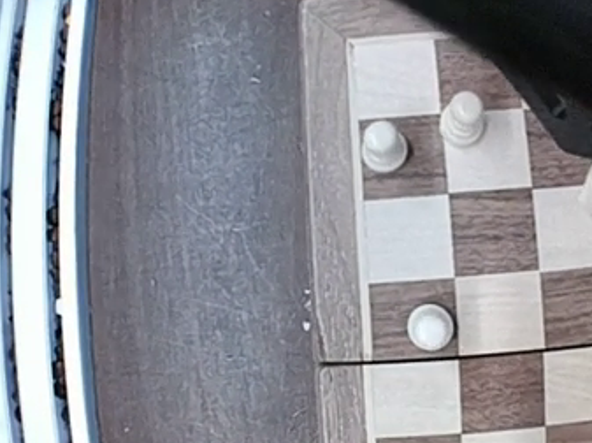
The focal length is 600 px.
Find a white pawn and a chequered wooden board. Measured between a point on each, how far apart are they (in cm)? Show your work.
White pawn: at (383, 143), depth ≈ 19.5 cm
Chequered wooden board: at (478, 231), depth ≈ 20.9 cm
Offset across the image ≈ 4.6 cm
Depth offset = 20.9 - 19.5 = 1.4 cm
Distance = √(offset across the image² + depth offset²) = √(4.6² + 1.4²) = 4.8 cm
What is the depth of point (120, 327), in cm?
24.4
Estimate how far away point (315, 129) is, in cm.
22.1
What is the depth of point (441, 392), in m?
0.20
